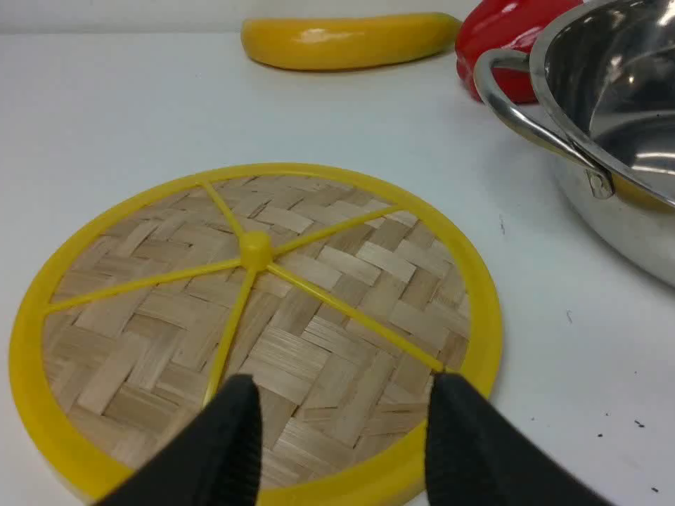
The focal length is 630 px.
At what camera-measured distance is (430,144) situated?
0.42 metres

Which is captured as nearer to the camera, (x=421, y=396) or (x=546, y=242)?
(x=421, y=396)

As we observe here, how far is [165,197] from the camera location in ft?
1.14

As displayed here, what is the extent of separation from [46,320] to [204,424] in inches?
8.47

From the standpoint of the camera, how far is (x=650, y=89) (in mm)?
419

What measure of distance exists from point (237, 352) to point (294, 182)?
4.95 inches

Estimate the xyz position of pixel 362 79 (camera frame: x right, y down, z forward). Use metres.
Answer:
(0.019, -0.131, 0.482)

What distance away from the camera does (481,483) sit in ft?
0.28

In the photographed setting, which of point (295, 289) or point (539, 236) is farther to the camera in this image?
point (539, 236)

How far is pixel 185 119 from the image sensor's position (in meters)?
0.44

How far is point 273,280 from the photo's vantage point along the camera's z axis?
281mm

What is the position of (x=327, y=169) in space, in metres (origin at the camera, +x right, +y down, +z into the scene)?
(-0.006, -0.049, 0.371)

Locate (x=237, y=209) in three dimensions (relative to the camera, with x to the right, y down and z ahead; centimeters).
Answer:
(-5.2, -2.3, 32.6)

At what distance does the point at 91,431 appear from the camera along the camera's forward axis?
0.24 m

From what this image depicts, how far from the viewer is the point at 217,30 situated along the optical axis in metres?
0.55

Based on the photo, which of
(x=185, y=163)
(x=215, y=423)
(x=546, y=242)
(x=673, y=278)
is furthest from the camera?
(x=185, y=163)

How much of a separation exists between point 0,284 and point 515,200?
0.28 metres

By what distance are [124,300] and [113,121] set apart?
201mm

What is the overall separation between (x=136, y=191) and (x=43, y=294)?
105mm

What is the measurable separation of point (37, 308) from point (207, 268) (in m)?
0.08

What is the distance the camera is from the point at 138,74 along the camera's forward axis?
0.49 meters

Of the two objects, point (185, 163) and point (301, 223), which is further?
point (185, 163)

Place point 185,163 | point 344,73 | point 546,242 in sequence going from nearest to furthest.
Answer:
point 546,242 → point 185,163 → point 344,73
